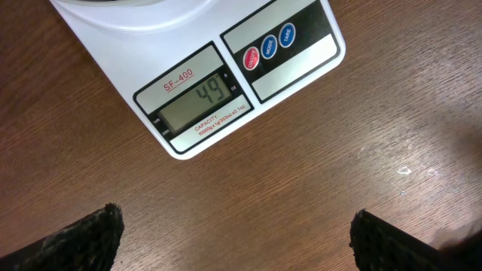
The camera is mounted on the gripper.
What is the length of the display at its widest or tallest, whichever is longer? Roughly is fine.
At its longest, the display measures roughly 50mm.
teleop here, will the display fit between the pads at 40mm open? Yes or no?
Yes.
